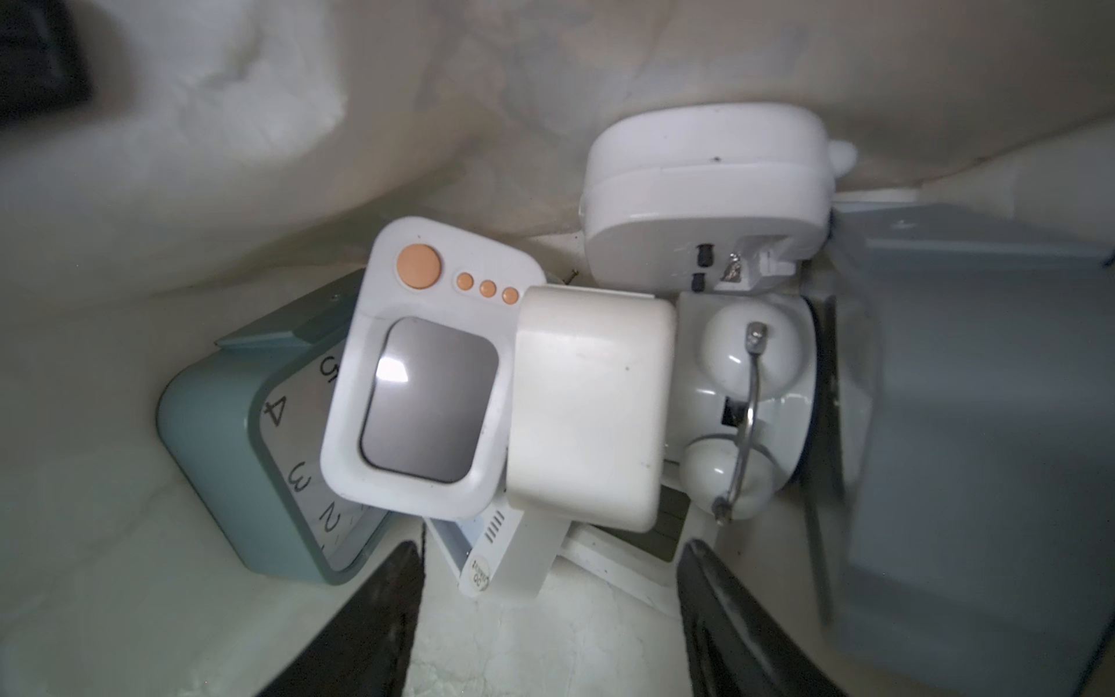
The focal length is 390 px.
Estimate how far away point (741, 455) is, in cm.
11.9
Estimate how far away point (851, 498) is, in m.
0.088
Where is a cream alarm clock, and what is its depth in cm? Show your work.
Pixel: (589, 411)
Opposite edges: (577, 519), (600, 292)
Span in pixels = √((600 - 577)² + (519 - 292)²) = 228 px
Actual span ≈ 6.3 cm
Depth = focal length · actual span / span in pixels = 390 · 6.3 / 228 = 10.8 cm
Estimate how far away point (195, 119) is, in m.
0.072
